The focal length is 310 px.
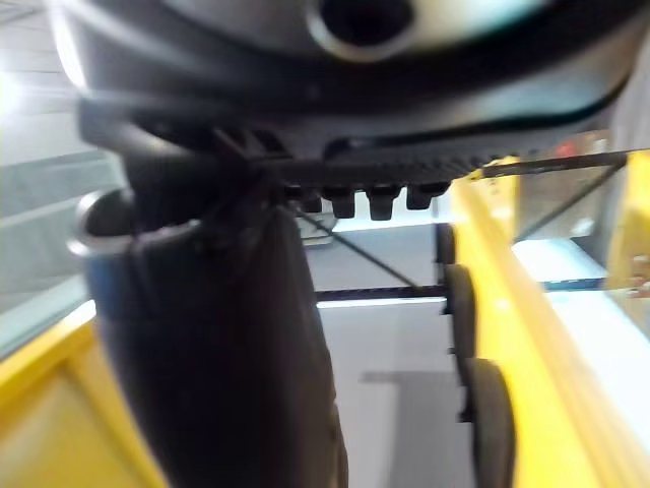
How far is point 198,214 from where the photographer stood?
1.87 inches

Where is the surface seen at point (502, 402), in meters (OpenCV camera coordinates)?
(0.119, 0.107, 0.216)

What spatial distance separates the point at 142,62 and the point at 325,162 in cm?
2.9

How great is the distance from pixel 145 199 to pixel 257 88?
0.077 ft

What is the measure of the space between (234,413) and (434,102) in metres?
0.058

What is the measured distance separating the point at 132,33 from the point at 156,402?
0.172 ft

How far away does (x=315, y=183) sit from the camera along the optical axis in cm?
6.1

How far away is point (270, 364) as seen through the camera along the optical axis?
52 mm

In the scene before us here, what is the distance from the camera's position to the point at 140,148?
4.7 centimetres

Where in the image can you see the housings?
[463, 305]

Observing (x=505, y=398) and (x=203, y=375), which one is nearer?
(x=203, y=375)

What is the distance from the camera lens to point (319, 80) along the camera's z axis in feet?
0.139

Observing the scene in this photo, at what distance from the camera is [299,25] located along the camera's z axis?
0.038 meters

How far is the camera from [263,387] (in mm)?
52

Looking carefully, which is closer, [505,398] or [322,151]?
[322,151]

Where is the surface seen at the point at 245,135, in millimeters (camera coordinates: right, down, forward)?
(-13, -18, 48)

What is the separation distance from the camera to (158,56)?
4.1cm
